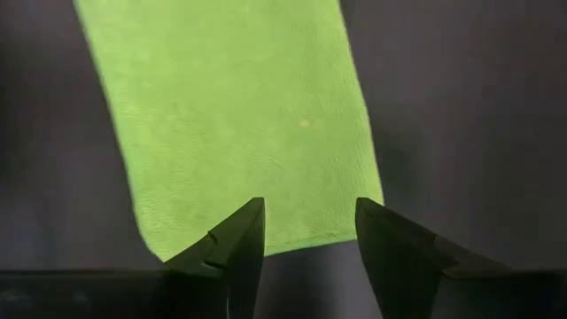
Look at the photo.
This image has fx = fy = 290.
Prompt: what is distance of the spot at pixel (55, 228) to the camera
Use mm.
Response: 200 millimeters.

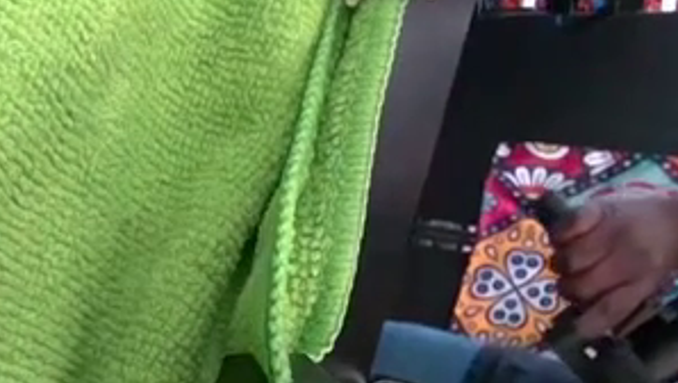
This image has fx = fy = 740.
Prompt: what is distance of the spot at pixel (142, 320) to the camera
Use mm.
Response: 112 millimeters.

